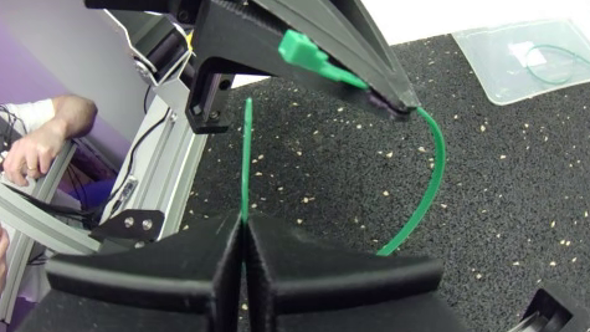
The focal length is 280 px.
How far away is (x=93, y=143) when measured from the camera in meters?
1.351

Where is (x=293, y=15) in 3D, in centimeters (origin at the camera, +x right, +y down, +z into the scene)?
(0.1, -4.2, 7.2)

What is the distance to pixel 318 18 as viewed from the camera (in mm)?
68

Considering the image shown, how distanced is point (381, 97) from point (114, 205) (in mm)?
445

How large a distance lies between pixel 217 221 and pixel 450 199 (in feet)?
0.667

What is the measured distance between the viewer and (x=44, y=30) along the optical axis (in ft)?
2.764

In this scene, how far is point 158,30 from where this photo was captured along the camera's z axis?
296 mm

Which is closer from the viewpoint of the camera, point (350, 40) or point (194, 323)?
point (194, 323)

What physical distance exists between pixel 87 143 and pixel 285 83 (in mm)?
1492

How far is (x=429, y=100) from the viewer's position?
270 mm

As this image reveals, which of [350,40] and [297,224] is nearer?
[350,40]

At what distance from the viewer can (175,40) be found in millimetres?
329

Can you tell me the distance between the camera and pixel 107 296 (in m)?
0.034

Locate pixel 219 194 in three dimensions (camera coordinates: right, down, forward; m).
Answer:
(-0.088, 0.034, 0.321)

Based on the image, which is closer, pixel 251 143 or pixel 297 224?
pixel 297 224

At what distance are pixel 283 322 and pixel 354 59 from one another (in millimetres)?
60

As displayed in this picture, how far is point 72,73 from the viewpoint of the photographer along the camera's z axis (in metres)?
1.023

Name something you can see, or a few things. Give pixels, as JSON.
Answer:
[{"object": "green cable tie", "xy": [435, 173]}]
